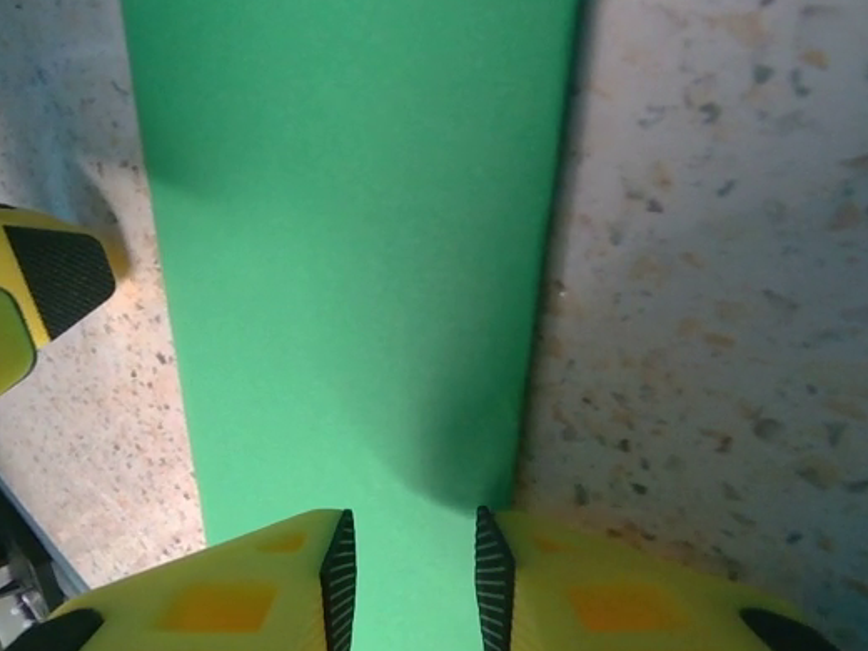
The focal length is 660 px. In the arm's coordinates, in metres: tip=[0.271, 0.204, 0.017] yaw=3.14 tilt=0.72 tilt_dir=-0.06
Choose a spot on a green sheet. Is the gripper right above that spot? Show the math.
Green sheet: at (349, 57)
Going straight down, the gripper lands at: (466, 498)
Offset right in the image ≈ -0.020 m
Offset up in the image ≈ 0.063 m
Image right, in the arm's axes = (cos(yaw), sin(yaw)) = (cos(3.14), sin(3.14)) = (-1.000, 0.002)
Image up, in the arm's axes = (-sin(yaw), cos(yaw)) = (-0.002, -1.000)
Move = offset right × image right + offset up × image up = -0.020 × (-1.000, 0.002) + 0.063 × (-0.002, -1.000) = (0.020, -0.063) m
New position = tip + move = (0.271, 0.204) + (0.020, -0.063) = (0.291, 0.141) m
Length of the move = √(0.020² + (-0.063)²) = 0.066 m
Lined up (within 0.02 m)? 0.066 ≥ 0.02, so no
